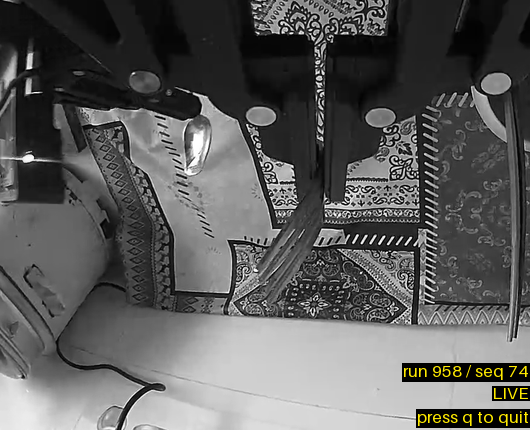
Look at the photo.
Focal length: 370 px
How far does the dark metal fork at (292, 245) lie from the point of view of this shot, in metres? 0.127 m
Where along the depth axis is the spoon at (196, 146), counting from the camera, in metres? 0.411 m
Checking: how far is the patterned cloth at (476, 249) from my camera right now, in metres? 0.357 m
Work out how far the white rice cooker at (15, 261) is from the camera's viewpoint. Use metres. 0.392 m
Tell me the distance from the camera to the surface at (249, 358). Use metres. 0.414 m
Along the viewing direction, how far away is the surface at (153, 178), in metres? 0.474 m
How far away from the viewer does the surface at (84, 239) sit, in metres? 0.493 m
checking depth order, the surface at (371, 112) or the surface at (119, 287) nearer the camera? the surface at (371, 112)
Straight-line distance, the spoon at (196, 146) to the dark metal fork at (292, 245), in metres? 0.310 m
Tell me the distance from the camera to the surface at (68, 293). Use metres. 0.466 m
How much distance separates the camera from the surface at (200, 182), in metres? 0.447 m
